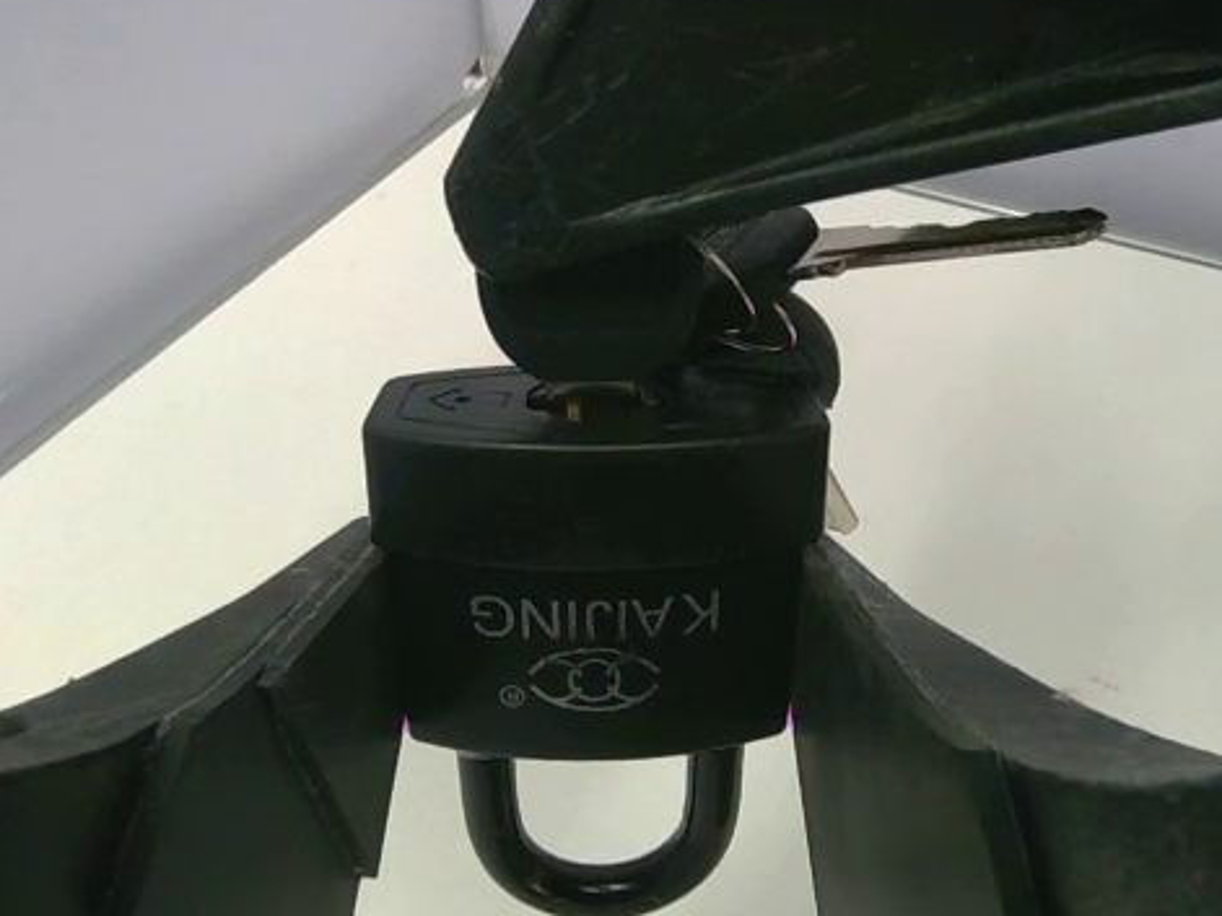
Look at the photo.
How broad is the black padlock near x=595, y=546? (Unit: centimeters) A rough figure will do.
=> 5
